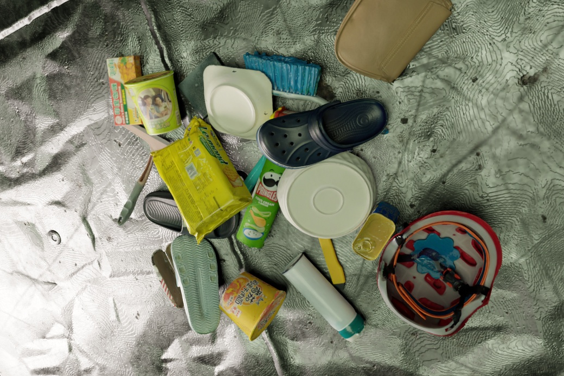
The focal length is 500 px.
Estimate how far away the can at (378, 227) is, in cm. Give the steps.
Opposite edges: (393, 206), (360, 256)
True span across the line of sight: about 12.3 cm
Span in pixels = sqrt((393 - 360)^2 + (256 - 206)^2) = 60 px
Distance = focal length * true span / span in pixels = 500 * 12.3 / 60 = 102.5 cm
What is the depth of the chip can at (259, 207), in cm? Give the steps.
Opposite edges: (267, 158), (252, 247)
True span across the line of sight: about 19.9 cm
Span in pixels = sqrt((267 - 252)^2 + (247 - 158)^2) = 90 px
Distance = focal length * true span / span in pixels = 500 * 19.9 / 90 = 110.6 cm
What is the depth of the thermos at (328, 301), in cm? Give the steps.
Opposite edges: (291, 261), (357, 334)
True span across the line of sight: about 22.3 cm
Span in pixels = sqrt((357 - 291)^2 + (334 - 261)^2) = 98 px
Distance = focal length * true span / span in pixels = 500 * 22.3 / 98 = 113.8 cm
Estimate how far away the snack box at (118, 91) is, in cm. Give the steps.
Opposite edges: (122, 56), (130, 124)
True span across the line of sight: about 16.0 cm
Span in pixels = sqrt((130 - 122)^2 + (124 - 56)^2) = 68 px
Distance = focal length * true span / span in pixels = 500 * 16.0 / 68 = 117.6 cm
